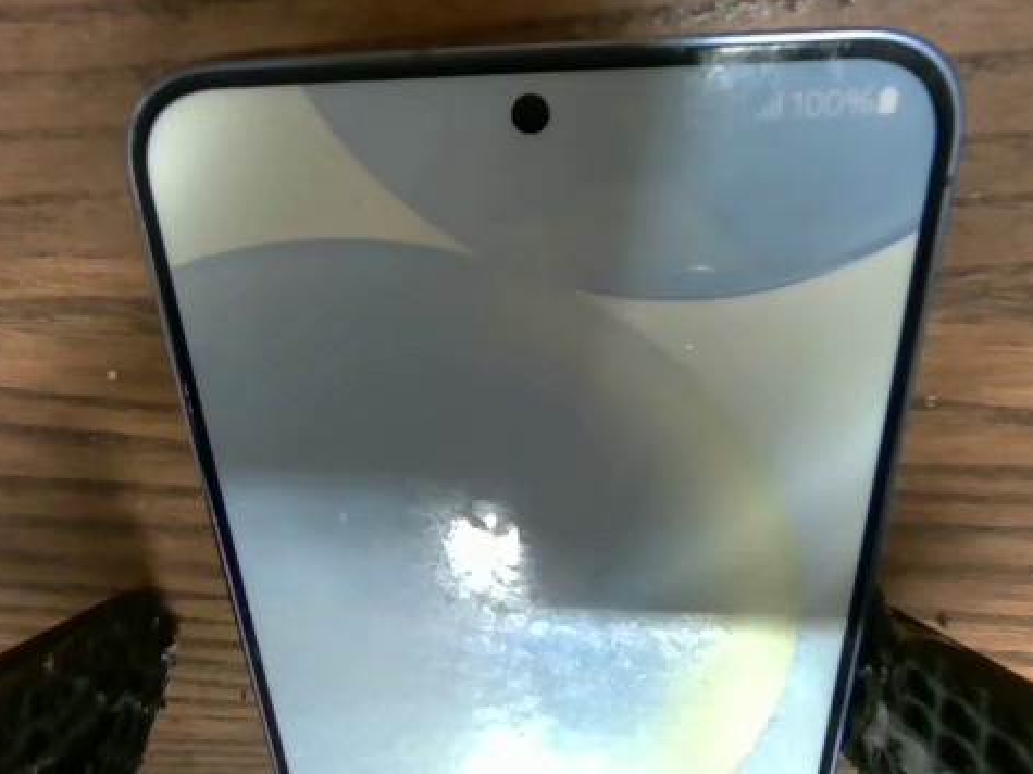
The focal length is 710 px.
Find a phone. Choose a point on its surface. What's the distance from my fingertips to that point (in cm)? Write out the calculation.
Where the fingertips would meet: pixel (501, 635), depth ≈ 9.5 cm
Phone: pixel (542, 264), depth ≈ 7.1 cm
Ahead = object depth − fingertip depth = 7.1 − 9.5 = -2.4 cm
Right of the fingertips ≈ 0.4 cm
Down from the fingertips ≈ -4.6 cm
Distance = √(ahead² + right² + down²) = √((-2.4)² + 0.4² + (-4.6)²) = 5.2 cm
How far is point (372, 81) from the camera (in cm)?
6.5
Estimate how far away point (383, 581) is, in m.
0.087
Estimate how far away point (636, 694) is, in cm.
9.2
